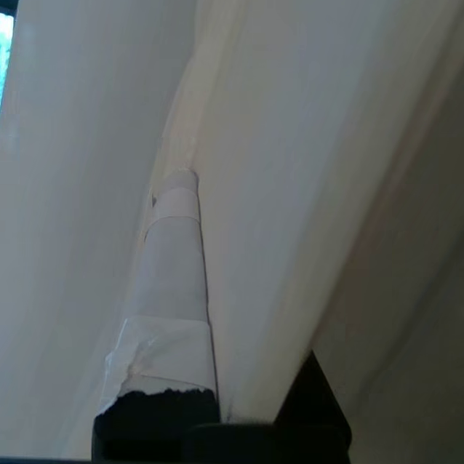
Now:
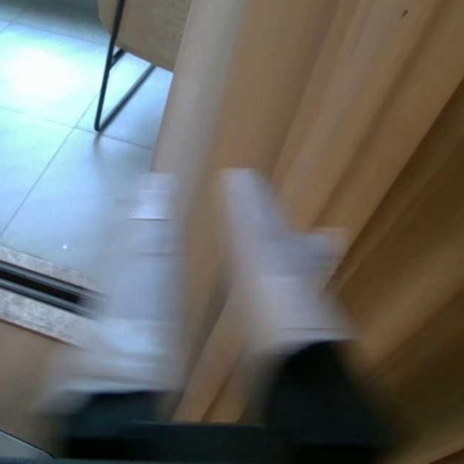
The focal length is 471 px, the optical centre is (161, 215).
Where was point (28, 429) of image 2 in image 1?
out of view
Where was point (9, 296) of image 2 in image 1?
out of view
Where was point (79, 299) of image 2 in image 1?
out of view
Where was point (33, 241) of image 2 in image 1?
out of view
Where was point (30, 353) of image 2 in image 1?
out of view
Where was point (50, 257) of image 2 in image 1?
out of view
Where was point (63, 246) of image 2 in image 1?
out of view
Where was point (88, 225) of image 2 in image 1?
out of view
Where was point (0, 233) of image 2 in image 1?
out of view
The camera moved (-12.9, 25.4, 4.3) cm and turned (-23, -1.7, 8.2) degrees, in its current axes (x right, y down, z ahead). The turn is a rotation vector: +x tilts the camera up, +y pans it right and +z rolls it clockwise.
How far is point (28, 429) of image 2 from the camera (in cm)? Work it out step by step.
Match in image 1: out of view, so can't triangulate
Depth ≈ 110.1 cm
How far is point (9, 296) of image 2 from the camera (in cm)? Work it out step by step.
Match in image 1: out of view, so can't triangulate
Depth ≈ 130.0 cm
